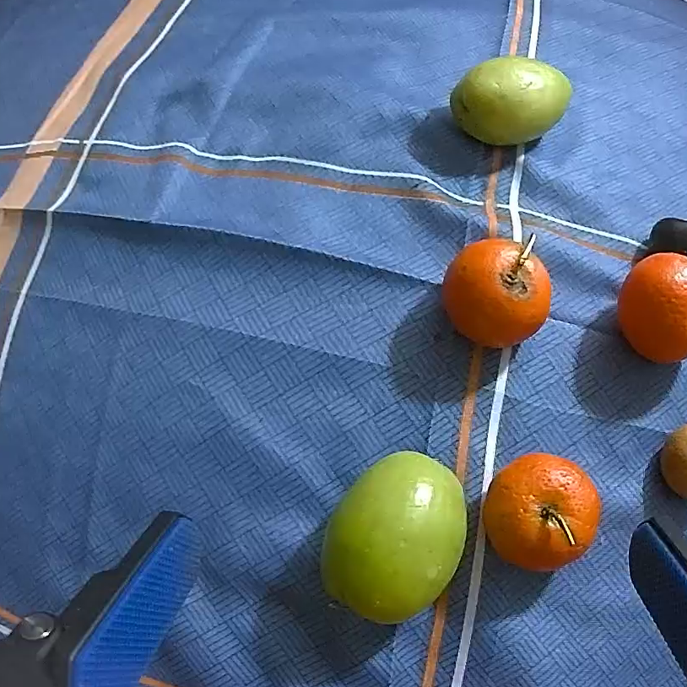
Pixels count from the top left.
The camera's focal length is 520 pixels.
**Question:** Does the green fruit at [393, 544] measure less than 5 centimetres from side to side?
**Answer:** yes

